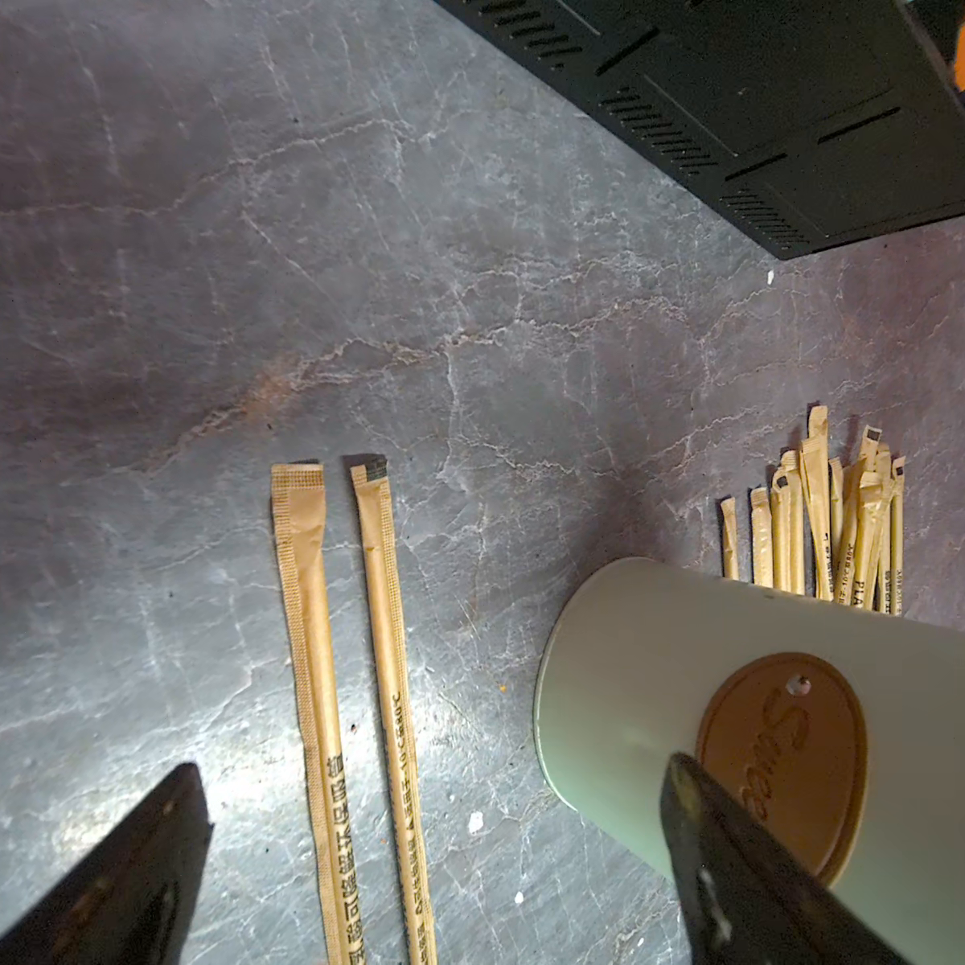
Should the TCP slide left or right to align with the brown leather-like oval label? -> Right
If the end effector travels 2 centimetres straight along where it's pointed, does it stop short of the brown leather-like oval label? -> Yes
